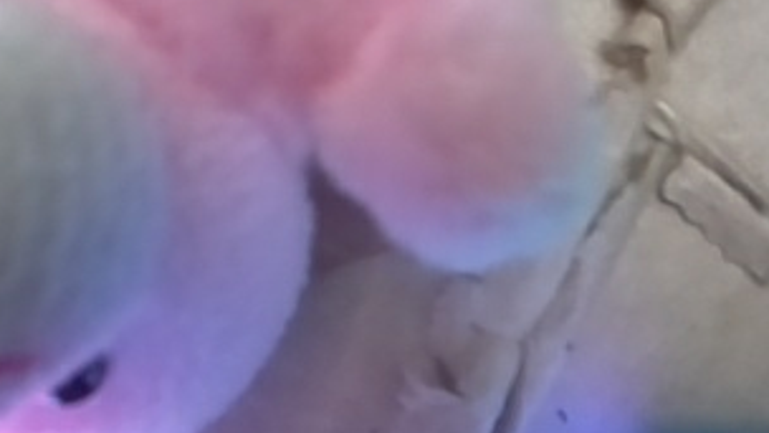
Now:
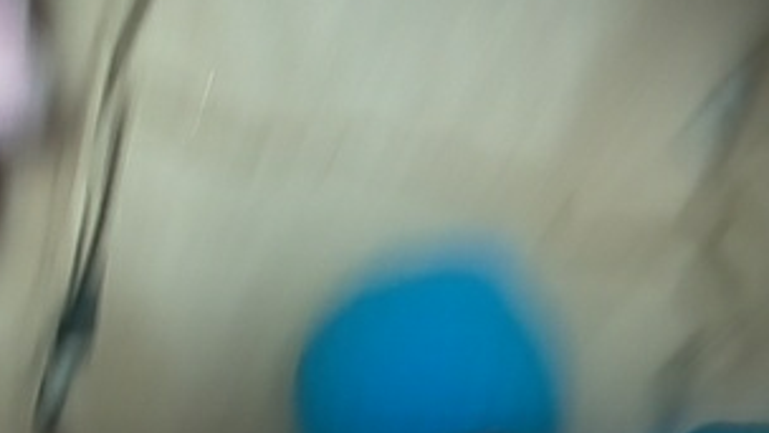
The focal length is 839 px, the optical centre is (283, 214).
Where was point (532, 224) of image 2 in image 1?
out of view
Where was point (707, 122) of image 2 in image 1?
out of view
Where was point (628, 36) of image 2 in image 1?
out of view
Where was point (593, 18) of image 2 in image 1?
out of view
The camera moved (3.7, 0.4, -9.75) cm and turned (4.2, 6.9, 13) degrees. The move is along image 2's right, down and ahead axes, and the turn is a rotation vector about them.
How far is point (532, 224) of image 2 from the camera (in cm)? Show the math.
Same point in image 1: out of view, so can't triangulate
Depth: about 14.3 cm
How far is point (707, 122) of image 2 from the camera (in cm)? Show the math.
Same point in image 1: out of view, so can't triangulate
Depth: about 14.0 cm
